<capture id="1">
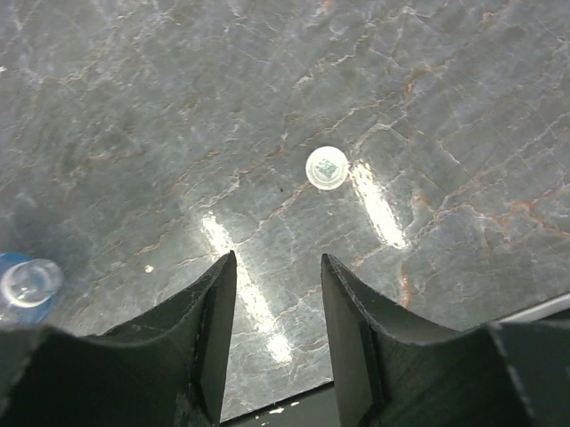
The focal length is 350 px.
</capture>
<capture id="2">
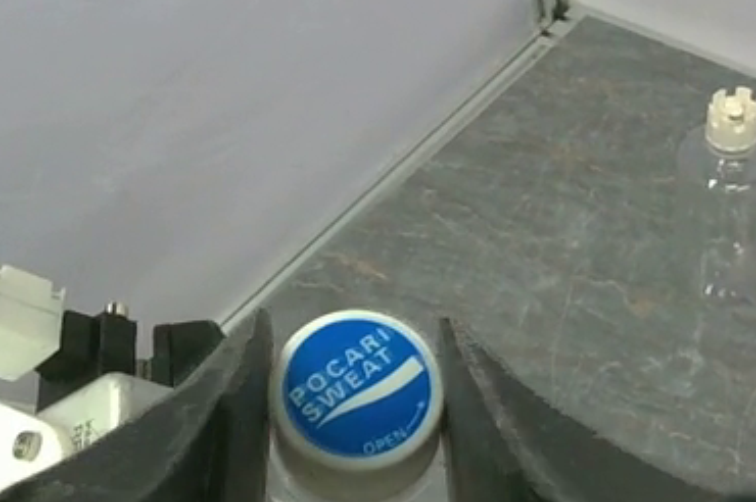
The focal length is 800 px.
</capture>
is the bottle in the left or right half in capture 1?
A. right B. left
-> B
